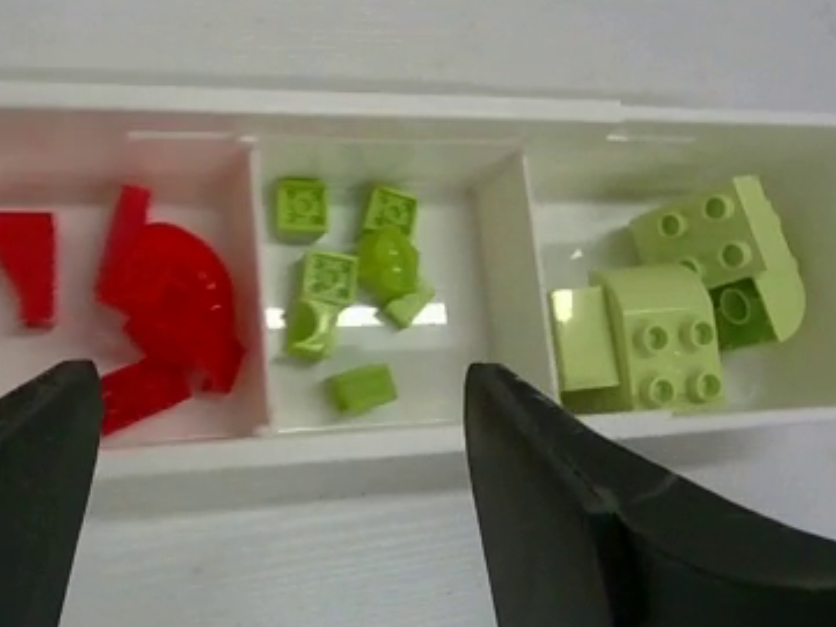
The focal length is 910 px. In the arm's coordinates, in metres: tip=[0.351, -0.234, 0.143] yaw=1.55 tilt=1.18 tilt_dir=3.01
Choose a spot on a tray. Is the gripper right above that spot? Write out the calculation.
Tray: pixel (394, 114)
Where the gripper would land: (227, 431)
Gap right in the picture ≈ 0.044 m
Gap up in the picture ≈ 0.088 m
Picture right, in the arm's axes = (cos(yaw), sin(yaw)) = (cos(1.55), sin(1.55)) = (0.021, 1.000)
Picture up, in the arm's axes = (-sin(yaw), cos(yaw)) = (-1.000, 0.021)
Move = gap right × picture right + gap up × picture up = 0.044 × (0.021, 1.000) + 0.088 × (-1.000, 0.021) = (-0.087, 0.046) m
Goal = tip + move = (0.351, -0.234) + (-0.087, 0.046) = (0.264, -0.188) m
Distance to move = √((-0.087)² + 0.046²) = 0.098 m
Lined up (within 0.02 m)? 0.098 ≥ 0.02, so no
